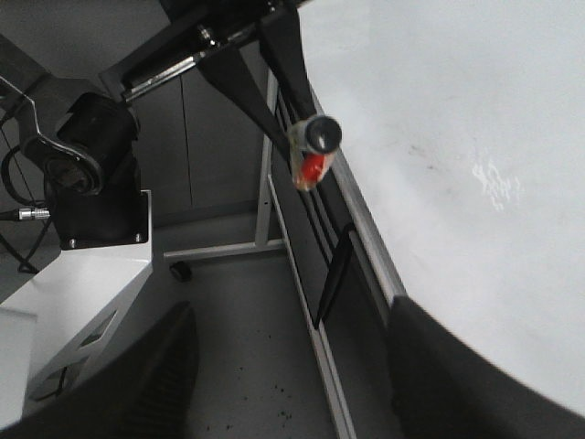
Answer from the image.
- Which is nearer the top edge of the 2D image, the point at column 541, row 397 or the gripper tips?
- The gripper tips are nearer the top of the 2D image than the point at column 541, row 397.
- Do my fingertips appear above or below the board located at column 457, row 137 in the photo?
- The fingertips appear below the board located at column 457, row 137 in the photo.
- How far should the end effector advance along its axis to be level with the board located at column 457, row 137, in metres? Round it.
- It's 0.31 m.
